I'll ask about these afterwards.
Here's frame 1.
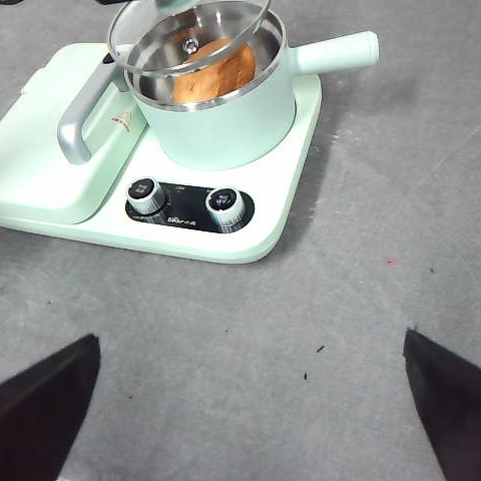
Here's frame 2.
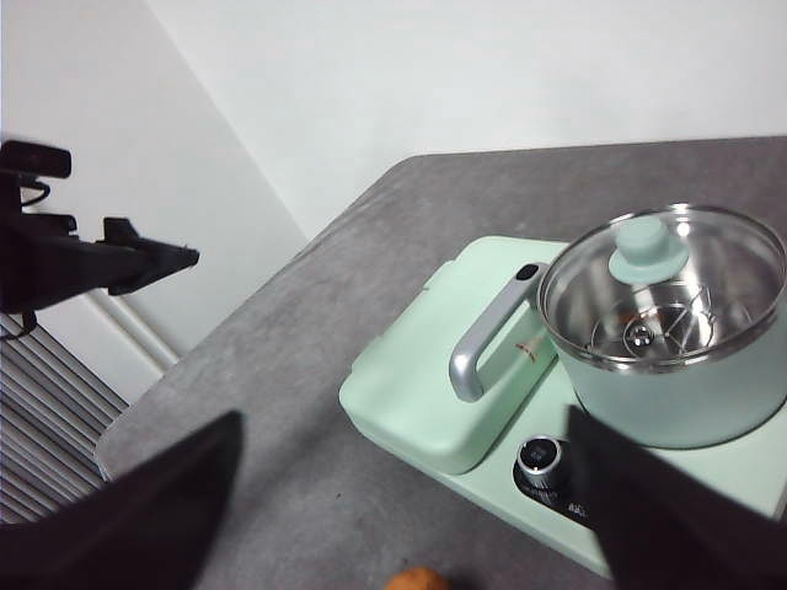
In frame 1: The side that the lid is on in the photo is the left.
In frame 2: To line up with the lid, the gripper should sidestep right.
